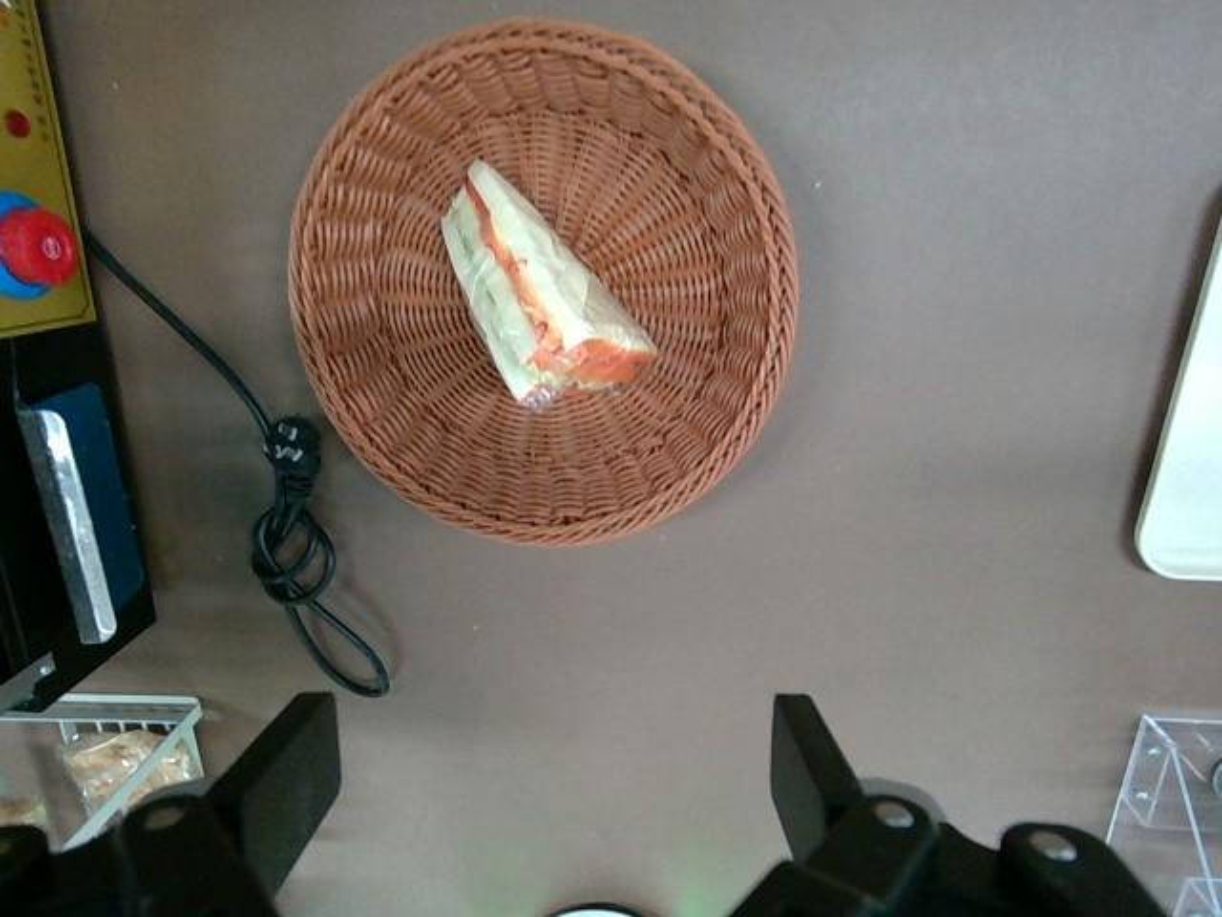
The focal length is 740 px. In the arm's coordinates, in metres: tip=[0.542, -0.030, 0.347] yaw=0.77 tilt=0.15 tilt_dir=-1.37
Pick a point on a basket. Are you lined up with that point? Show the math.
Basket: pixel (692, 279)
Where the gripper would land: (635, 400)
Error right in the image ≈ 0.035 m
Error up in the image ≈ 0.075 m
Image right, in the arm's axes = (cos(yaw), sin(yaw)) = (cos(0.77), sin(0.77)) = (0.718, 0.696)
Image up, in the arm's axes = (-sin(yaw), cos(yaw)) = (-0.696, 0.718)
Move = error right × image right + error up × image up = 0.035 × (0.718, 0.696) + 0.075 × (-0.696, 0.718) = (-0.027, 0.078) m
Target = tip + move = (0.542, -0.030) + (-0.027, 0.078) = (0.515, 0.048) m
Distance to move = √((-0.027)² + 0.078²) = 0.083 m
Lined up (within 0.02 m)? 0.083 ≥ 0.02, so no
